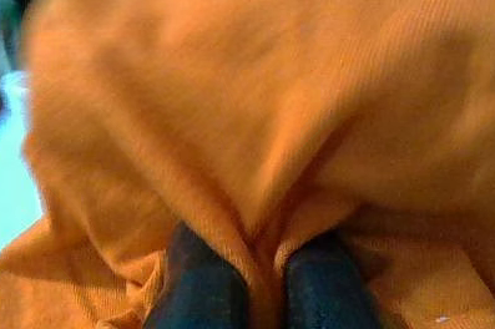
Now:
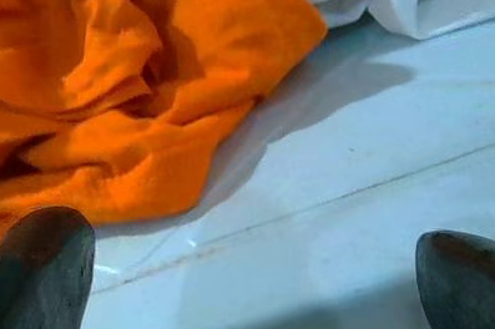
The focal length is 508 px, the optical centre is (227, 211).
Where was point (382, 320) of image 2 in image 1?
out of view
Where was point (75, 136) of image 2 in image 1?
out of view
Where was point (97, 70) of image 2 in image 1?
out of view
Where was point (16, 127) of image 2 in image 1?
out of view
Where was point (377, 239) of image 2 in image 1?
out of view
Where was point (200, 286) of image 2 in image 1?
out of view
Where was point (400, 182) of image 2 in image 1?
out of view
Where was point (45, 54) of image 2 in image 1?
out of view
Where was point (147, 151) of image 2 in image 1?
out of view
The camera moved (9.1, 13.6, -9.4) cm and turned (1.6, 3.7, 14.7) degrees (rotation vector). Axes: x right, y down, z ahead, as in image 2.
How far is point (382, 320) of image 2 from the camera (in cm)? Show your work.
In image 1: out of view, so can't triangulate
Depth ≈ 13.3 cm
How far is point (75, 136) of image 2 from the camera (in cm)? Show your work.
In image 1: out of view, so can't triangulate
Depth ≈ 17.7 cm
